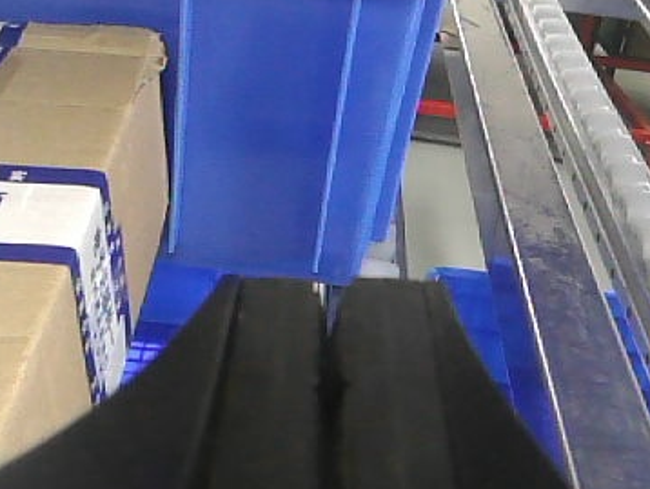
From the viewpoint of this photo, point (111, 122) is 12.5 inches away.
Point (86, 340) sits 11.7 inches from the camera.
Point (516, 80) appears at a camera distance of 25.5 inches.
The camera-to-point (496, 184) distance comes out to 19.9 inches.
